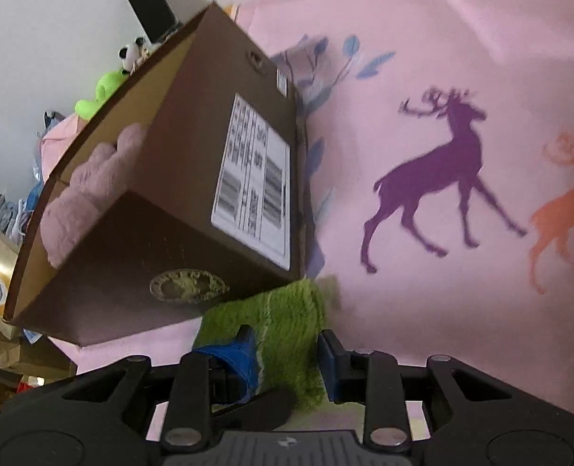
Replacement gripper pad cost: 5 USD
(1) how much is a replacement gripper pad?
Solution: A replacement gripper pad costs 5 USD.
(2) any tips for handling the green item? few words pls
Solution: grip gently, don't bump the box
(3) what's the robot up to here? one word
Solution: grasping
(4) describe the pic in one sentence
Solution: Dark gripper fingers are around a dark green item next to a brown box with a barcode label, on a pink surface printed with deer.
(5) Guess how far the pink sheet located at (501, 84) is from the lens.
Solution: 165 millimeters
